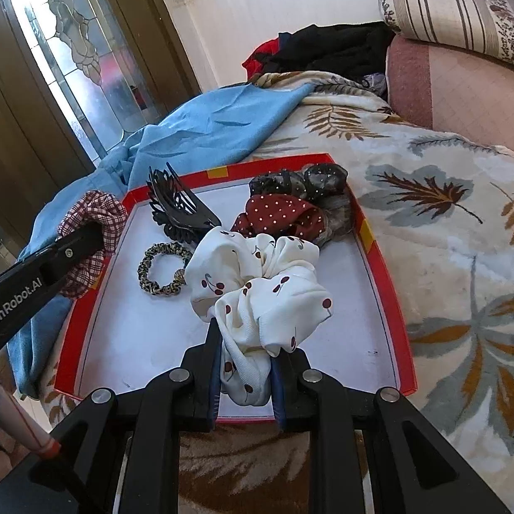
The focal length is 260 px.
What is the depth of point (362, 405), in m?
0.064
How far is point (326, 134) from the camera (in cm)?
36.7
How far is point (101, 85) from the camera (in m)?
0.698
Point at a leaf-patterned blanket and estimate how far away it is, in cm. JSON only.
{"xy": [460, 215], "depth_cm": 19.4}
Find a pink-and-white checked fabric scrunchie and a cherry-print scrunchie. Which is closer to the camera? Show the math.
Pink-and-white checked fabric scrunchie: at (100, 207), depth ≈ 15.0 cm
Cherry-print scrunchie: at (265, 298), depth ≈ 9.1 cm
Depths: 9.1 < 15.0
Closer: cherry-print scrunchie
